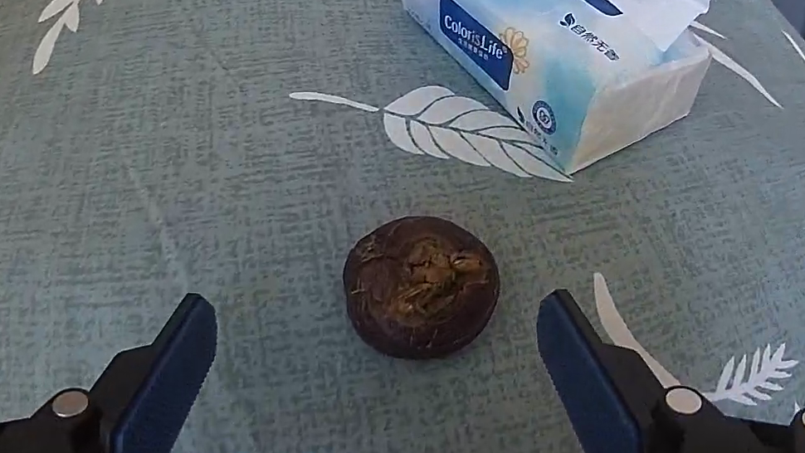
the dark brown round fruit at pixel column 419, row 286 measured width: 4cm
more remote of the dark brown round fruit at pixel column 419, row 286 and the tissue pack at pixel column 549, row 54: The tissue pack
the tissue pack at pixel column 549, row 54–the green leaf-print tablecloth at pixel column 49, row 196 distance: 19cm
